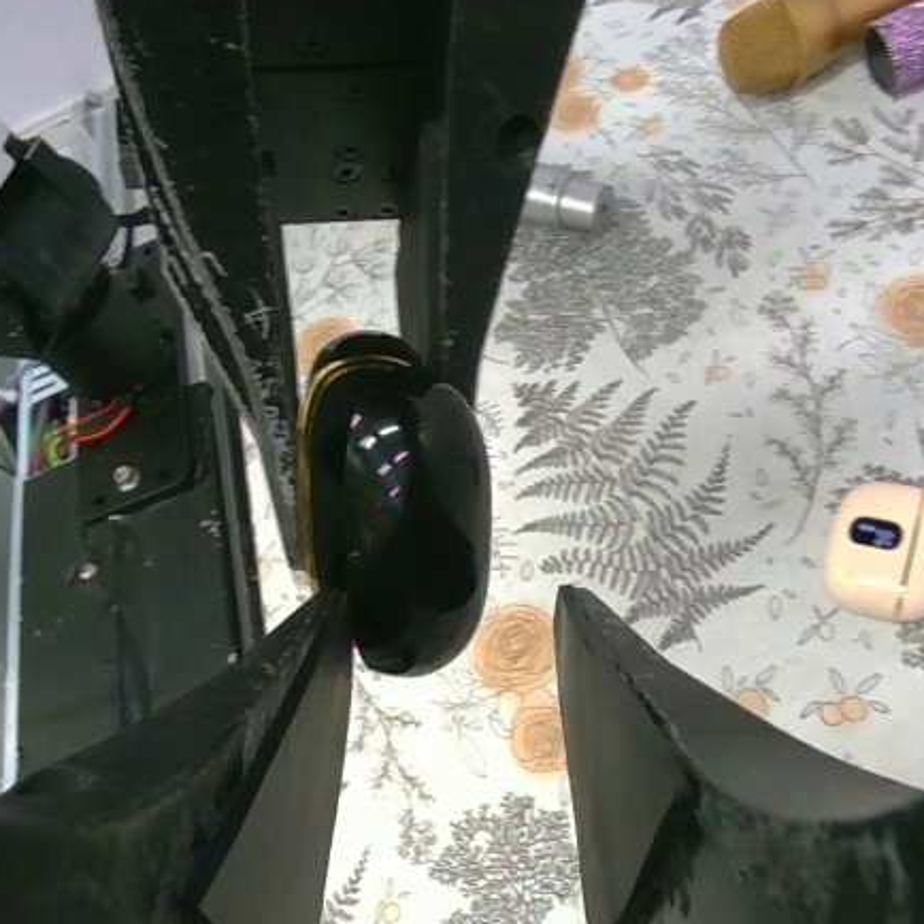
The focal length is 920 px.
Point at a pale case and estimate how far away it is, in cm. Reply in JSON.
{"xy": [893, 552], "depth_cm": 34.1}
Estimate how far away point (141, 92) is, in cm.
13.2
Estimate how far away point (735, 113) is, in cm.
50.2
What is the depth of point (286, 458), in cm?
16.8
